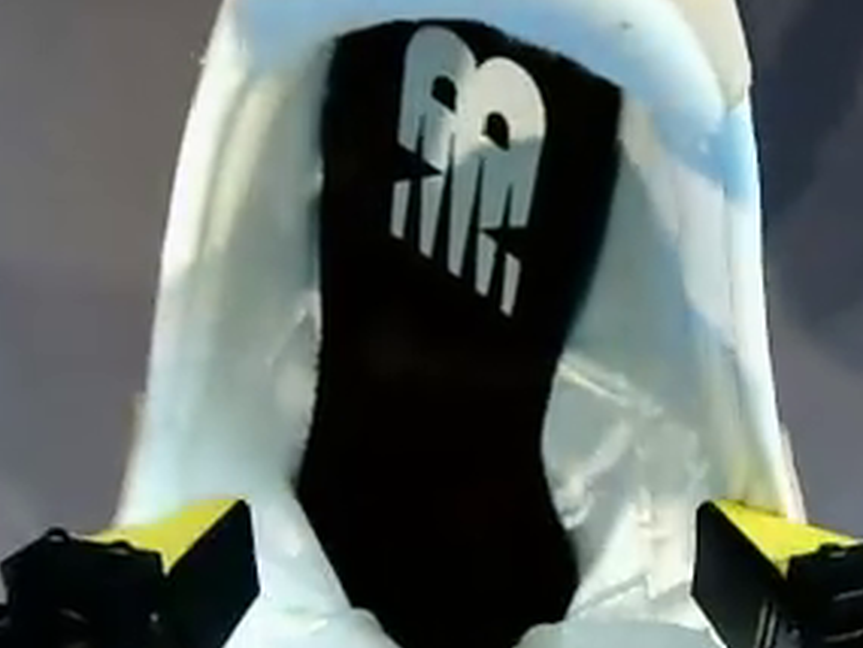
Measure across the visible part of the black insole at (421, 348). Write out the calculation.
Actual size ≈ 5.4 cm
Edges: (319, 338), (560, 362)
Apparent size = √((560 - 319)² + (362 - 338)²) = 242 px
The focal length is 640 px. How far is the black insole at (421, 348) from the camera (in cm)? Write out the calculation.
Depth = focal length · actual size / apparent size = 640 · 5.4 / 242 = 14.3 cm
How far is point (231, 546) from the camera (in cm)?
9.6
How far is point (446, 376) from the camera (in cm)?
14.0
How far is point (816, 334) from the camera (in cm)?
18.6
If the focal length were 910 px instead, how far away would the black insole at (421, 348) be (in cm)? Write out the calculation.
Depth = focal length · actual size / apparent size = 910 · 5.4 / 242 = 20.3 cm
